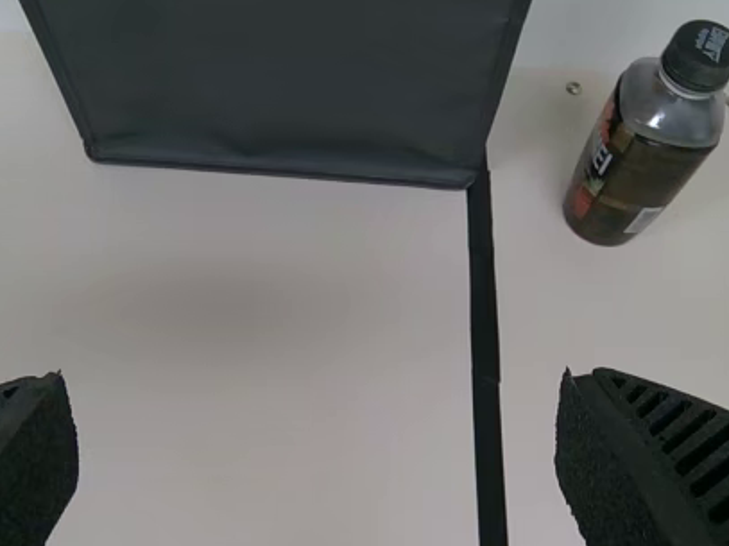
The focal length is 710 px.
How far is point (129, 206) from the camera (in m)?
0.515
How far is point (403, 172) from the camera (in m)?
0.531
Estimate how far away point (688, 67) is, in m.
0.399
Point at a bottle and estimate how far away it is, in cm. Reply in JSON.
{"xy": [649, 142], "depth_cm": 43.1}
